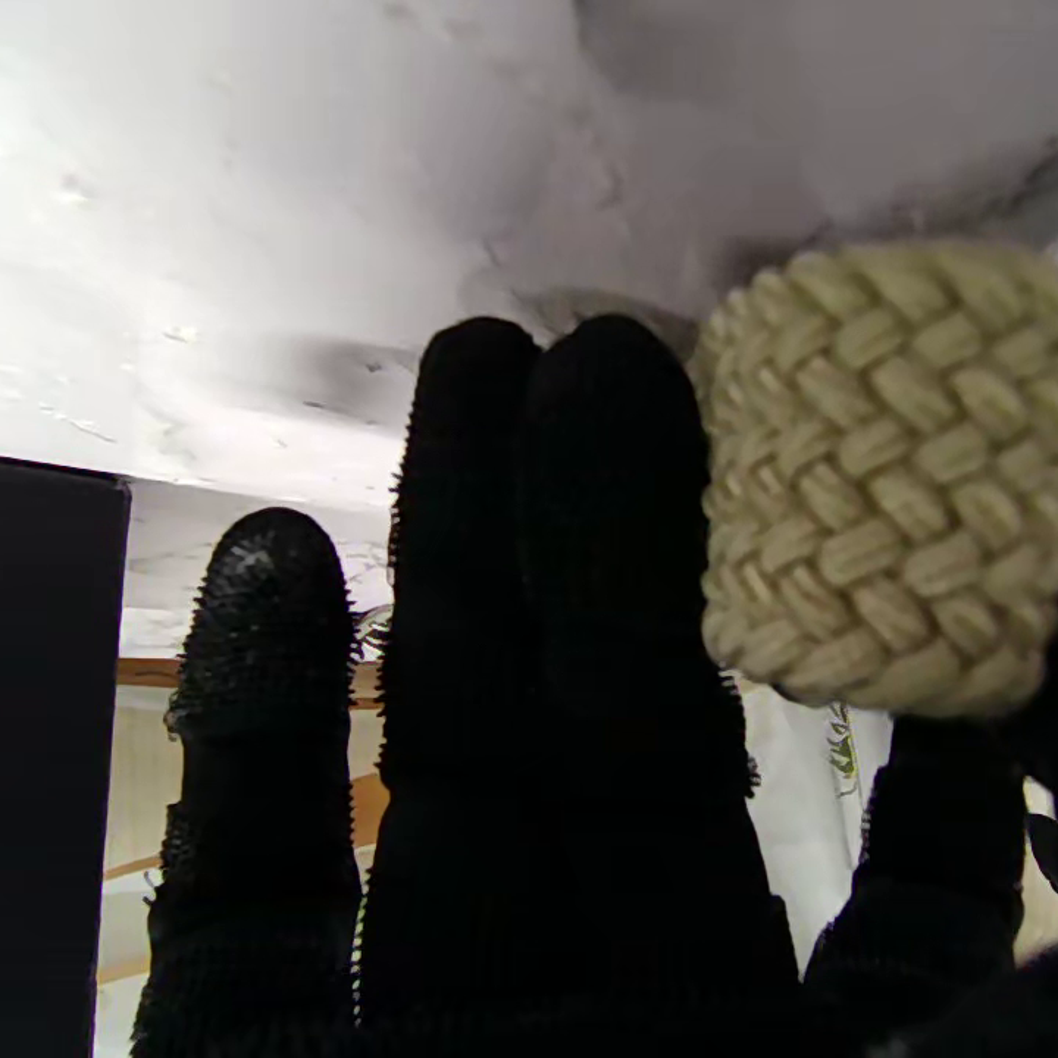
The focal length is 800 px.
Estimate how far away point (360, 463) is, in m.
0.156
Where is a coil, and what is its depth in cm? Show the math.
Pixel: (901, 470)
Edges: (871, 709), (918, 241)
Size in the image = sqrt((918 - 871)^2 + (709 - 241)^2) = 470 px
Actual size: about 4.1 cm
Depth = focal length * actual size / size in the image = 800 * 4.1 / 470 = 7.0 cm
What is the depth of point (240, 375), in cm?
11.6
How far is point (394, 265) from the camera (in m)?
0.092
